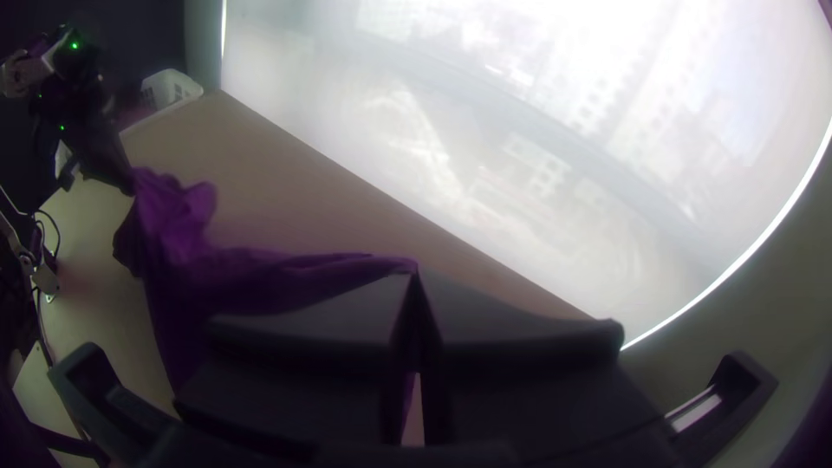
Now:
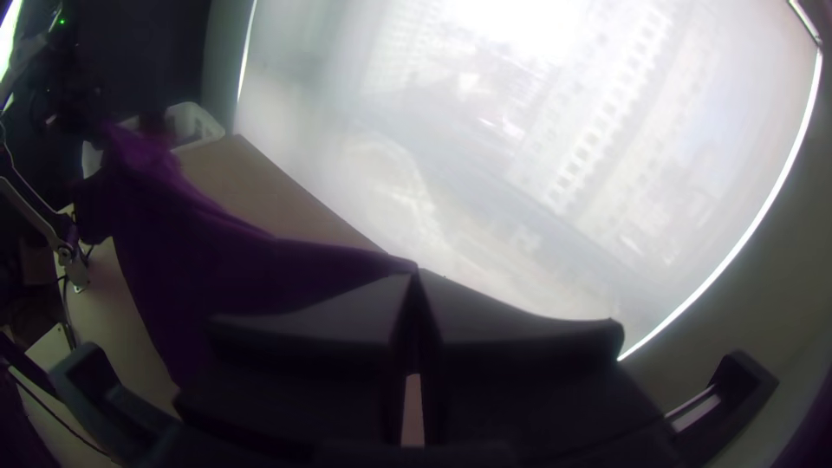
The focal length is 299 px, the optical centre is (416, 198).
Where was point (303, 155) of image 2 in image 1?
[295, 104]
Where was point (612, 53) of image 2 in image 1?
out of view
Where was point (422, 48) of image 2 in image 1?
out of view
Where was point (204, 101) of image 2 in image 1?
[189, 65]
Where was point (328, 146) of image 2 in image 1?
[322, 88]
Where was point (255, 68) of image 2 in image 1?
[235, 20]
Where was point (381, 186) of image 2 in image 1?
[387, 129]
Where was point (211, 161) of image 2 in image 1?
[185, 122]
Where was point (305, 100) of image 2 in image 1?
[292, 41]
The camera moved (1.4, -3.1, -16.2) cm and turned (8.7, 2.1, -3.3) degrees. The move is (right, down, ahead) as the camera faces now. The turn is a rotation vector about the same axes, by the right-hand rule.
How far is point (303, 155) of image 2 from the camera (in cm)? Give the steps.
Match in image 1: (295, 104)
Lens distortion: too large to triangulate
Depth by eye ≈ 108.5 cm
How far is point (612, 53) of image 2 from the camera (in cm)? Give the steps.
Match in image 1: out of view, so can't triangulate
Depth by eye ≈ 49.6 cm
